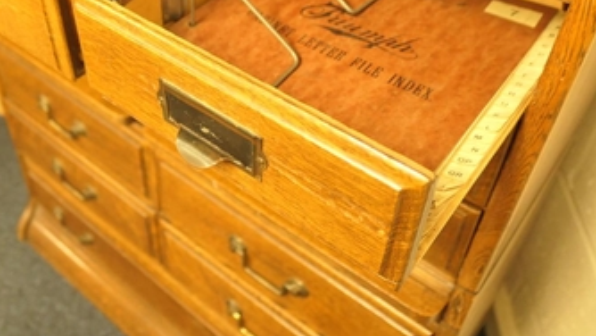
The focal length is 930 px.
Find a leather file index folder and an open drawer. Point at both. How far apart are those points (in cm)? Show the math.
Leather file index folder: at (384, 45), depth: about 64.1 cm
Open drawer: at (316, 75), depth: about 61.8 cm
Gap in the image plane: about 5.4 cm
Depth gap = 64.1 - 61.8 = 2.3 cm
Distance = sqrt(gap in the image plane^2 + depth gap^2) = sqrt(5.4^2 + 2.3^2) = 5.9 cm
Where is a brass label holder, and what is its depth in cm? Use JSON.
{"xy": [209, 134], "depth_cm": 57.6}
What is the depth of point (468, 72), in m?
0.612
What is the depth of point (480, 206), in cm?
65.0
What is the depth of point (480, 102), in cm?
59.1
